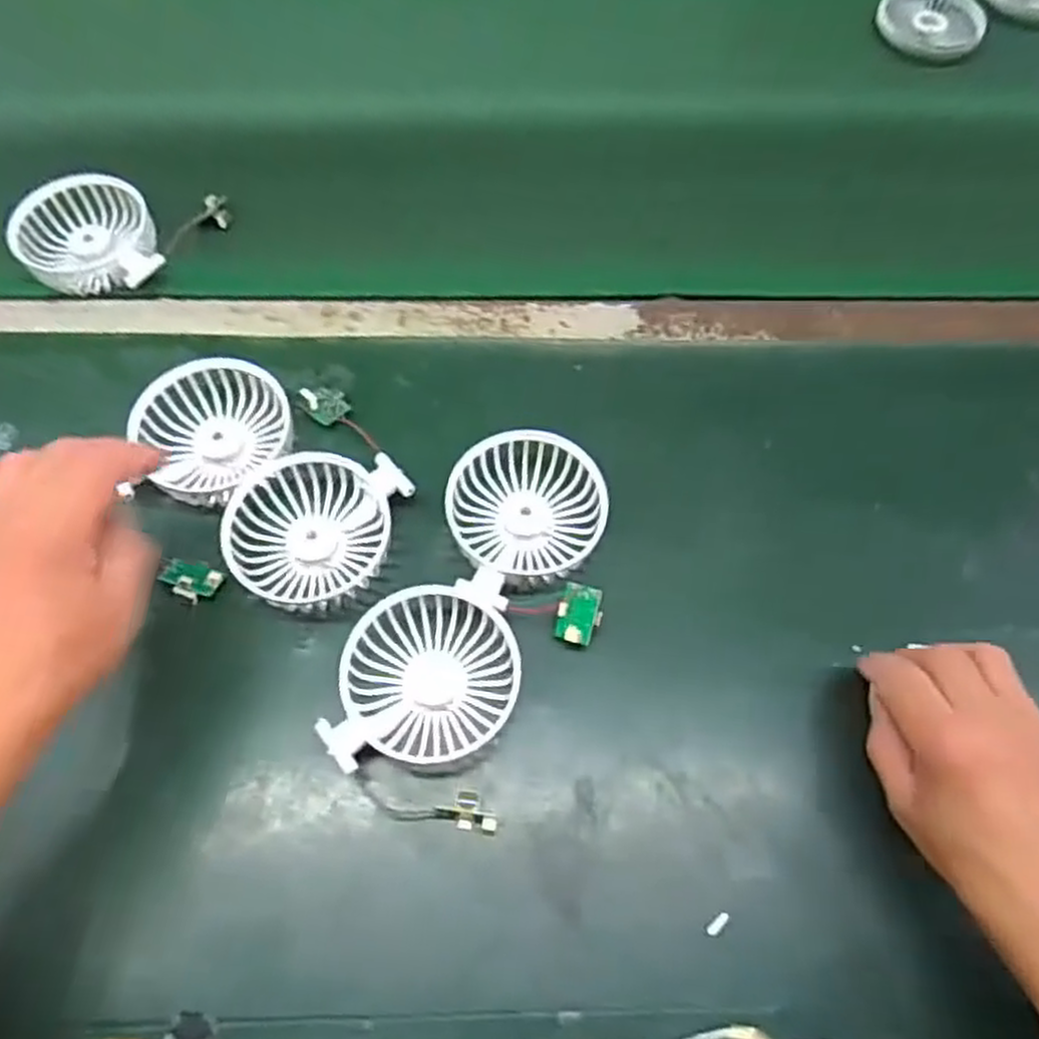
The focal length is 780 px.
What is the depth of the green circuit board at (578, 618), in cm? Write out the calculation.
Edges: (585, 585), (571, 645)
Real size ≈ 3.4 cm
Size in the image = √((585 - 571)² + (645 - 585)²) = 62 px
Depth = focal length · real size / size in the image = 780 · 3.4 / 62 = 42.8 cm
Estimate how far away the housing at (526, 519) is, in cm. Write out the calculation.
Edges: (443, 509), (608, 509)
Real size ≈ 9.6 cm
Size in the image = 608 - 443 = 165 px
Depth = focal length · real size / size in the image = 780 · 9.6 / 165 = 45.4 cm
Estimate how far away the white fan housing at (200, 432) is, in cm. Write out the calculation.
Edges: (126, 433), (294, 433)
Real size ≈ 10.0 cm
Size in the image = 294 - 126 = 168 px
Depth = focal length · real size / size in the image = 780 · 10.0 / 168 = 46.4 cm
